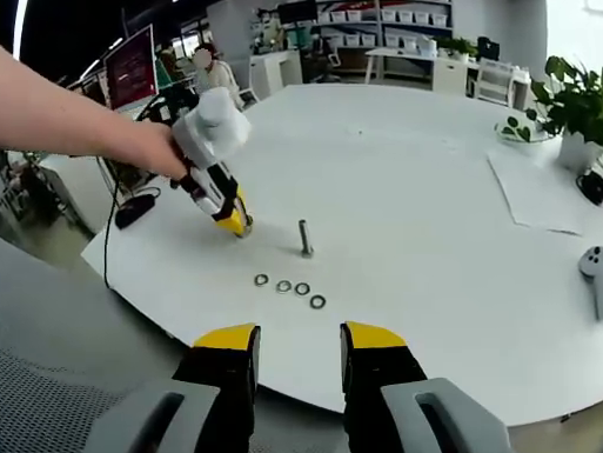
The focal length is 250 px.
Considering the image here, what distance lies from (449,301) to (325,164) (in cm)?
36.3

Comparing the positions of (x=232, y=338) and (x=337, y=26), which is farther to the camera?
(x=337, y=26)

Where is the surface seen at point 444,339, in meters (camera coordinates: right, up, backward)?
(0.161, -0.127, -0.223)

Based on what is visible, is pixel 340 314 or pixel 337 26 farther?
pixel 337 26

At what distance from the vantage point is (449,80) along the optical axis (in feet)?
7.137

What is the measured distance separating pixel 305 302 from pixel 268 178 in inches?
11.50

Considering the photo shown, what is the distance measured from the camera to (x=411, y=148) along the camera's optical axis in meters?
0.515

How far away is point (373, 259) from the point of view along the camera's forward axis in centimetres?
31.9

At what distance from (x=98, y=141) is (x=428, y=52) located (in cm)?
361.3

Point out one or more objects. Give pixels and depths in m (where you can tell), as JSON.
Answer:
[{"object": "grey mesh chair", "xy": [39, 392]}, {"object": "potted plant", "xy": [585, 111]}, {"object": "table", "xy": [427, 170], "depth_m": 0.449}, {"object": "washers", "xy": [285, 286], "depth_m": 0.309}, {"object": "white handheld controller", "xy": [600, 275]}, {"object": "stud", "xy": [305, 238], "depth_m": 0.316}]

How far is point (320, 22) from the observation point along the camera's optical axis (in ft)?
14.462

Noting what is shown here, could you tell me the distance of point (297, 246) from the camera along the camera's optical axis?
1.160 feet

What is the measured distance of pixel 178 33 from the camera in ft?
13.400

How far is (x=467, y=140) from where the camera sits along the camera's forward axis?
0.528m

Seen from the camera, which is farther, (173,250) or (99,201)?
(99,201)

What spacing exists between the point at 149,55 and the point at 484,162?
3.081 feet

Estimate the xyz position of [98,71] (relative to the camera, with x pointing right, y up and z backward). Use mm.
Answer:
(-3507, 2669, -2525)

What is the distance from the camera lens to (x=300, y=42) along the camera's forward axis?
3501 mm
